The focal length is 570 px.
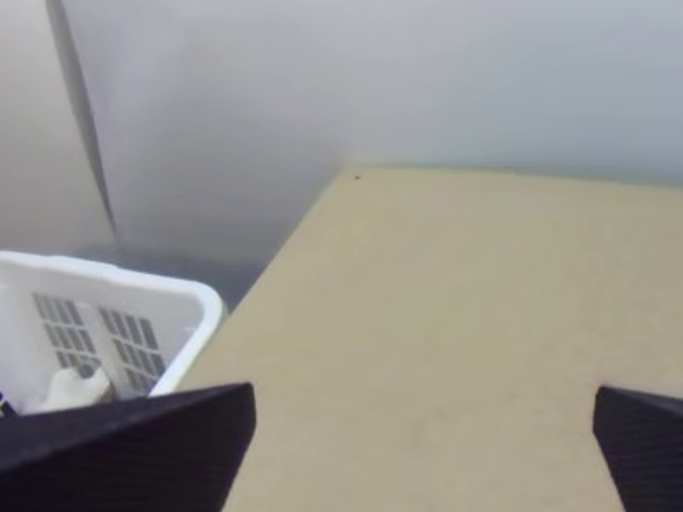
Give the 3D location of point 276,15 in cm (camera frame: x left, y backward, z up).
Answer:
(7.2, -55.7, 24.7)

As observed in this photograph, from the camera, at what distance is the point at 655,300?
0.380 m

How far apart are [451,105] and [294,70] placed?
0.170 m

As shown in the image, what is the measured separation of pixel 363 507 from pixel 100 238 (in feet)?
2.404

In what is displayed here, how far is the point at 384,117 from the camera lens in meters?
0.586

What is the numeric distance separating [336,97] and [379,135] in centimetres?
6.2

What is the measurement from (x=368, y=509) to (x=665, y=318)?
24.9cm

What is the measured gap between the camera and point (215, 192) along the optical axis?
28.48 inches

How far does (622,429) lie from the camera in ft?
0.293

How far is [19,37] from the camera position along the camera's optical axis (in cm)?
69.8

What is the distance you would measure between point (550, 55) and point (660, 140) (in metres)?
0.142

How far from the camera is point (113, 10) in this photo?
2.045 ft

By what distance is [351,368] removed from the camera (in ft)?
1.253

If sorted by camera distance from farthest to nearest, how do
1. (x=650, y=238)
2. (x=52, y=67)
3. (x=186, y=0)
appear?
(x=52, y=67) → (x=186, y=0) → (x=650, y=238)

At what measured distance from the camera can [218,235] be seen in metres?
0.766

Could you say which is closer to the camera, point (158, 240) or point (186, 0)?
point (186, 0)

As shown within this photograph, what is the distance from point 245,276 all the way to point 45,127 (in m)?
0.394

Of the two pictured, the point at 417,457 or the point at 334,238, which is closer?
the point at 417,457

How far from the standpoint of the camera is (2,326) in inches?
24.42

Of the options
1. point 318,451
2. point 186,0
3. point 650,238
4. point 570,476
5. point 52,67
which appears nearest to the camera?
point 570,476

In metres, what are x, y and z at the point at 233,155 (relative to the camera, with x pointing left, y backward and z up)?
(0.132, -0.681, 0.121)

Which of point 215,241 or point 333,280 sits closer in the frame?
point 333,280

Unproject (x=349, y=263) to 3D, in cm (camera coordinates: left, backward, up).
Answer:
(-0.7, -48.0, -0.6)
